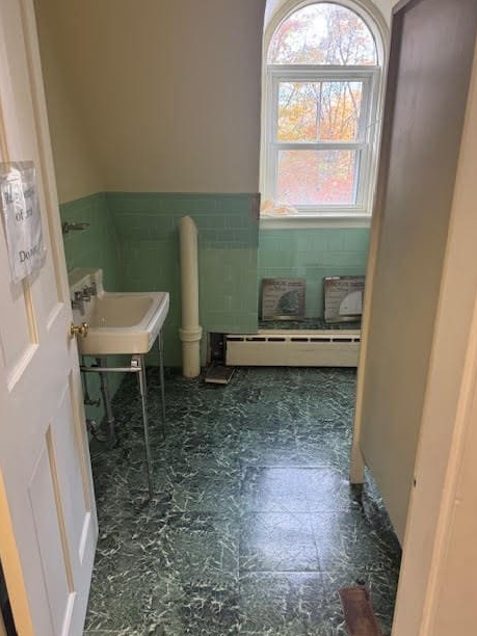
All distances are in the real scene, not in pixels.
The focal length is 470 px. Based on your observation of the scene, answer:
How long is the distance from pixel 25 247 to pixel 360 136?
2.68 m

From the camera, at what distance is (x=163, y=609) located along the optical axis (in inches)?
59.9

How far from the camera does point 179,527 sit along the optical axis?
185 cm

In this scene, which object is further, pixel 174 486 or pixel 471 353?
pixel 174 486

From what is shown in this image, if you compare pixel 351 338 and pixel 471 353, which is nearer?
pixel 471 353

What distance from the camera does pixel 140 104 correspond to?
2.27 meters

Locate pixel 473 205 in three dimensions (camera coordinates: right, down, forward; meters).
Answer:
(0.35, -0.17, 0.70)

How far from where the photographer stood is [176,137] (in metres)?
2.45

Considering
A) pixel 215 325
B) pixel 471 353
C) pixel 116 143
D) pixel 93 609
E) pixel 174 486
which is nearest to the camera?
pixel 471 353

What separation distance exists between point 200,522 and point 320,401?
1141 mm

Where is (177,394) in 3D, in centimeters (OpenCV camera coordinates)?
(-37, 46, 282)

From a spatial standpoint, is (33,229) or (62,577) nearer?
(33,229)

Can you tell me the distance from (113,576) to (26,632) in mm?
724

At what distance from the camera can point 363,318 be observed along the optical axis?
1839 millimetres

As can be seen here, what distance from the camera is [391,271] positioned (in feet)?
5.20

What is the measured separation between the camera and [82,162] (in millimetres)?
2345

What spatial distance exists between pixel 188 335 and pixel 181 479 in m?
1.03

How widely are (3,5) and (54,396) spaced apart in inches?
34.6

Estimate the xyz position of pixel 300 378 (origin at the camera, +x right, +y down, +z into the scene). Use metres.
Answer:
(0.41, 0.40, 3.04)

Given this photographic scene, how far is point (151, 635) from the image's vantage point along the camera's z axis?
1.44m

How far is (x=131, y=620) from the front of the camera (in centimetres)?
148

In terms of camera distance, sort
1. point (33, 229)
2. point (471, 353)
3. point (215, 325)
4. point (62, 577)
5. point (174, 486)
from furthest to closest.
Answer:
1. point (215, 325)
2. point (174, 486)
3. point (62, 577)
4. point (33, 229)
5. point (471, 353)

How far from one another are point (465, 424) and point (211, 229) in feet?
7.52
